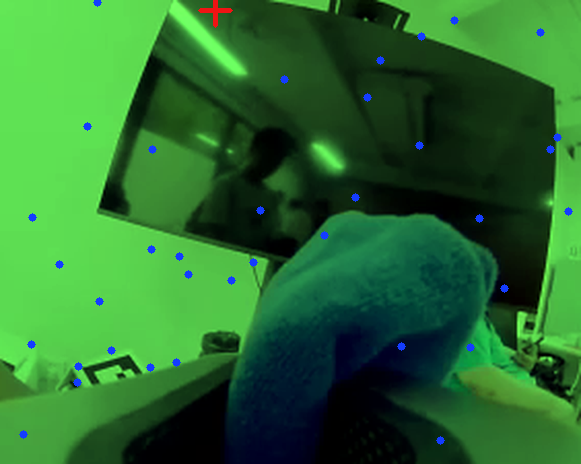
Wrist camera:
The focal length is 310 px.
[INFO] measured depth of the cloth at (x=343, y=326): 7.7 cm.
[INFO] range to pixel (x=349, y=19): 75.9 cm.
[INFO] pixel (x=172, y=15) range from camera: 73.8 cm.
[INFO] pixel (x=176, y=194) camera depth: 72.6 cm.
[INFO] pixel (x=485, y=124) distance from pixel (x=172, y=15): 94.8 cm.
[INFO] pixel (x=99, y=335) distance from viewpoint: 101.0 cm.
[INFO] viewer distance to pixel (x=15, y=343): 82.5 cm.
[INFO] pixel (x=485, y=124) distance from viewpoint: 76.0 cm.
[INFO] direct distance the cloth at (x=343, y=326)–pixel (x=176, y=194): 72.1 cm.
